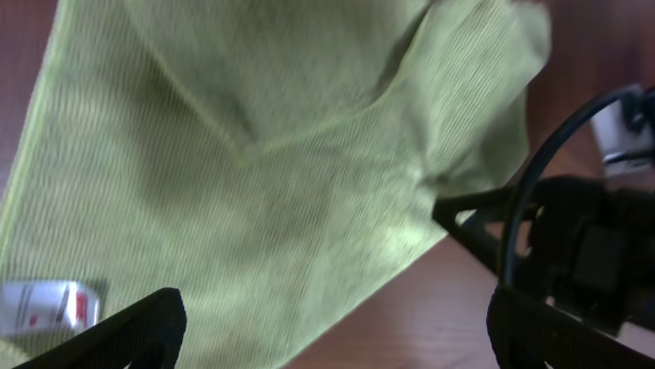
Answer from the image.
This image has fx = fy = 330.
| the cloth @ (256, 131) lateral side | Left. |
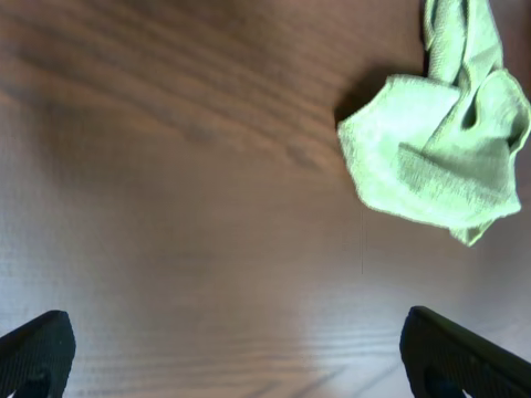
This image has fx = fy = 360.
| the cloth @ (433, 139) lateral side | Right. |
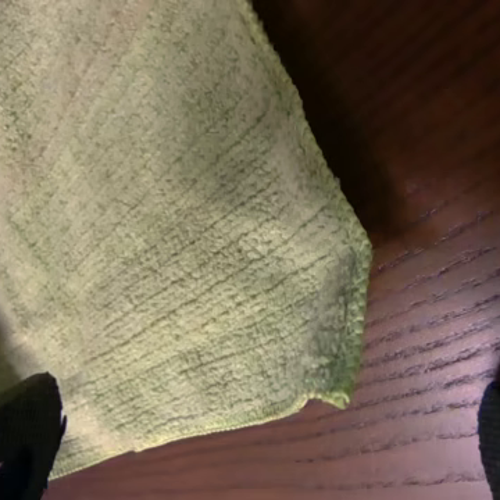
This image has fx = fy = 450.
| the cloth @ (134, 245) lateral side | Left. |
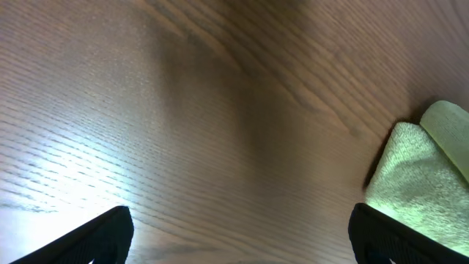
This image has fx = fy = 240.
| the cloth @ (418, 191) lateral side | Right. |
